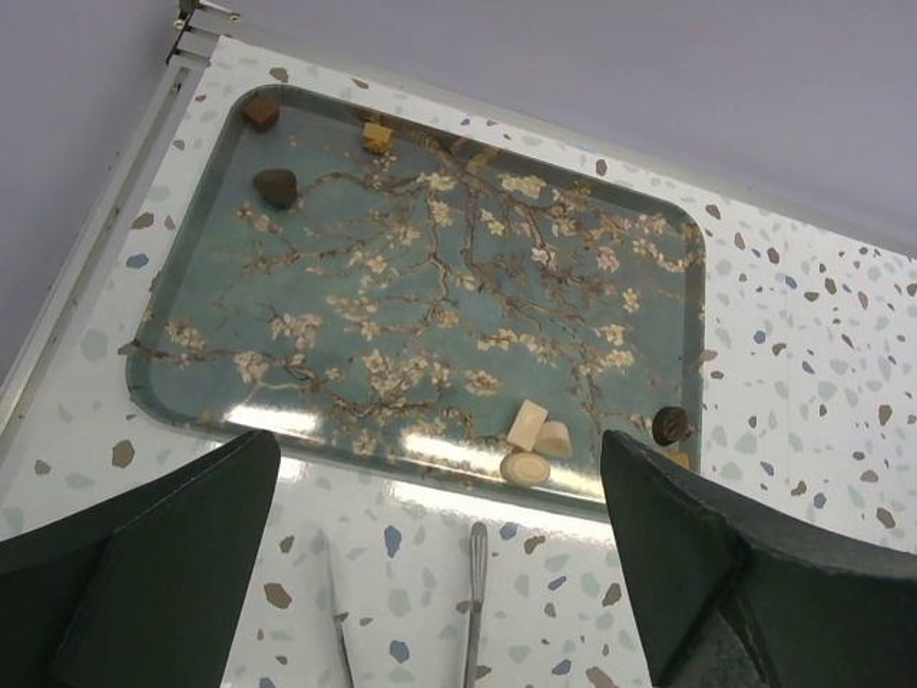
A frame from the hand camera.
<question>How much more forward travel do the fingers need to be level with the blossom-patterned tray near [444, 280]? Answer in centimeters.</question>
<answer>Around 27.8 cm</answer>
